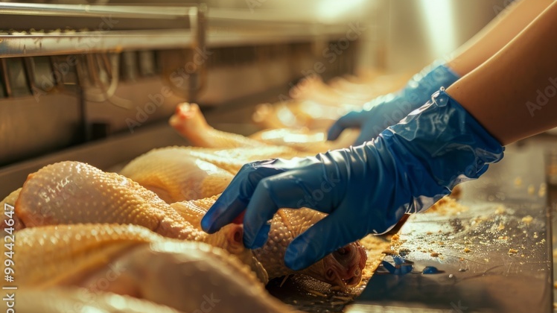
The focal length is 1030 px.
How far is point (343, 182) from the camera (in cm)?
70.7
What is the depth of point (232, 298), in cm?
61.5
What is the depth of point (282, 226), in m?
0.766
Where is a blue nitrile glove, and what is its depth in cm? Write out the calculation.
Location: (360, 182)
Edge pixels: (206, 231), (492, 137)
Size in the image = √((492 - 206)² + (231 - 137)²) = 301 px
Actual size ≈ 21.0 cm
Distance = focal length · actual size / size in the image = 1030 · 21.0 / 301 = 71.9 cm
